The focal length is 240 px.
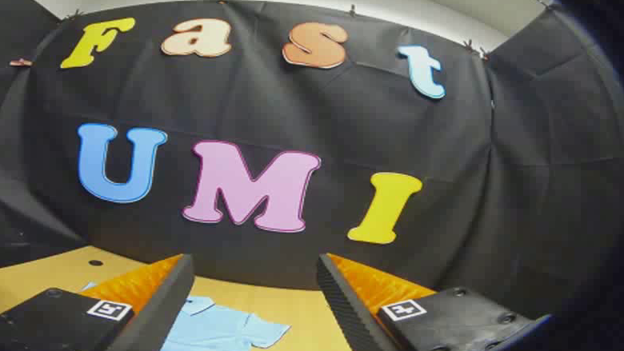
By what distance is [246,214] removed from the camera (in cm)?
69.8

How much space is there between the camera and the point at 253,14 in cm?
61.3

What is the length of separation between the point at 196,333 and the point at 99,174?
65.7cm

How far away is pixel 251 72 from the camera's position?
0.634m

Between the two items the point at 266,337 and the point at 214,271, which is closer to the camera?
the point at 266,337

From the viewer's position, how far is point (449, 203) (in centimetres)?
83.0

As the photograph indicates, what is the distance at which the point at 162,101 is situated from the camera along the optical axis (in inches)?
23.36

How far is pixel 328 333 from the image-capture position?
1.881 feet

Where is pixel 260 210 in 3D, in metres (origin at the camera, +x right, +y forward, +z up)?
(-0.151, 0.707, -0.120)

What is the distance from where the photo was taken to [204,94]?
2.030 feet

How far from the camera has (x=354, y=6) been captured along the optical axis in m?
0.689

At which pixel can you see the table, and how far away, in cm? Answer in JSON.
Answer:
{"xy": [302, 343], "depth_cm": 49.9}

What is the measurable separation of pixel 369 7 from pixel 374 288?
3.418 ft

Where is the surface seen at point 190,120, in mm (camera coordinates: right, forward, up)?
(-346, 622, 184)

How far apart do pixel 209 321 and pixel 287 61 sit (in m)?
0.892

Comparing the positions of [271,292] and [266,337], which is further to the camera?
[271,292]

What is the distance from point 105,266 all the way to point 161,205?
0.385m
